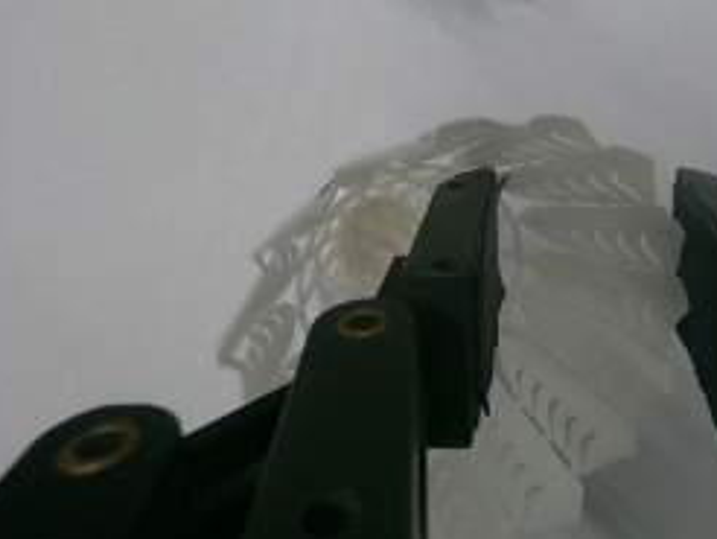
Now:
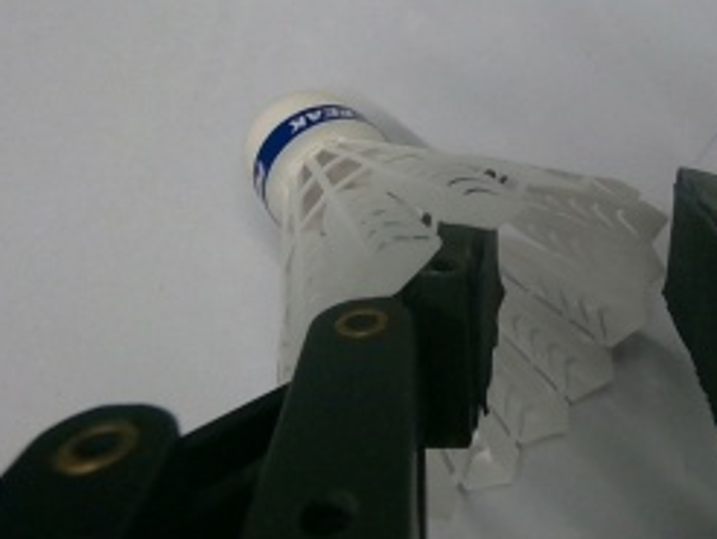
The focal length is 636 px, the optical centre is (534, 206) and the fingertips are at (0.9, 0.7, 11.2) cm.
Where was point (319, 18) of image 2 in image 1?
[388, 84]
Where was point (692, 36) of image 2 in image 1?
out of view
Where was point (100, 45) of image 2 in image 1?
[172, 94]
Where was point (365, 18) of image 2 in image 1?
[434, 87]
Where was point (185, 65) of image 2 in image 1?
[256, 121]
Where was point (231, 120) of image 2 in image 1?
[302, 180]
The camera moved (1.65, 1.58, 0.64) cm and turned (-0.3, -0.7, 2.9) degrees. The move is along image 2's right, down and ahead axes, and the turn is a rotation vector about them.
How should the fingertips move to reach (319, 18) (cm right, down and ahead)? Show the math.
Same point in image 1: (388, 84)
Lens distortion: small
With the camera's turn undone = (388, 84) rotated by (0.3, 0.7, -2.9) degrees = (390, 88)
Shift in x = 390 - 319 = 71 px
Pixels from centre = 390 - 534 = -144 px
Depth = (focal length * move right - pixels from centre * move ahead) / shift = (636 * 1.65 - (-144) * 0.64) / 71 = (1049.4 - (-92.16)) / 71 = 1141.56 / 71 = 16.1 cm
Right of the camera = (x - centre x) * depth / focal length = (319 - 534) * 16.1 / 636 = -5.4 cm
Down from the camera = (y - centre y) * depth / focal length = (18 - 206) * 16.1 / 636 = -4.8 cm
Offset = (right, down, depth) - fingertips = (-5.4, -4.8, 16.1) - (0.9, 0.7, 11.2) = (-6.3, -5.5, 4.9) cm
Between the fingers? no
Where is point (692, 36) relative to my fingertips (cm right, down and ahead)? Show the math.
Same point in image 1: out of view, so can't triangulate
Depth ≈ 13.8 cm
Right of the camera = (x - centre x) * depth / focal length = (692 - 534) * 13.8 / 636 = 3.4 cm
Down from the camera = (y - centre y) * depth / focal length = (36 - 206) * 13.8 / 636 = -3.7 cm
Offset = (right, down, depth) - fingertips = (3.4, -3.7, 13.8) - (0.9, 0.7, 11.2) = (2.5, -4.4, 2.6) cm
Between the fingers? no
